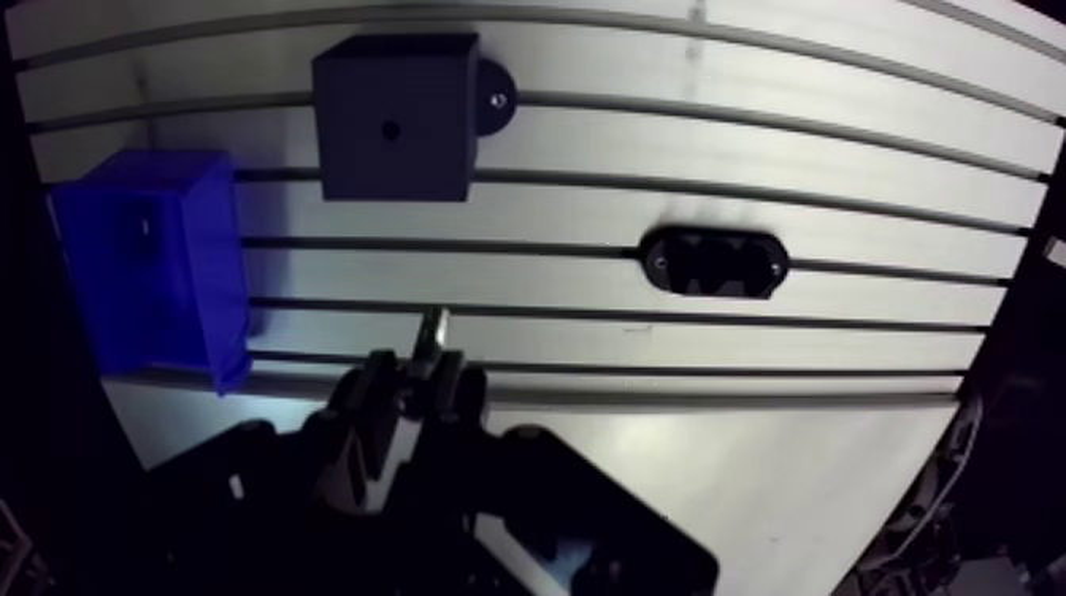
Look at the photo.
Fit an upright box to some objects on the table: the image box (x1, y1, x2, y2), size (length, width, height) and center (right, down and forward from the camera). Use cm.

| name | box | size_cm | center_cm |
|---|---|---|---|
| black box | [313, 33, 477, 201] | [7.7, 7.7, 7.2] | [-6.6, -10.2, 30.5] |

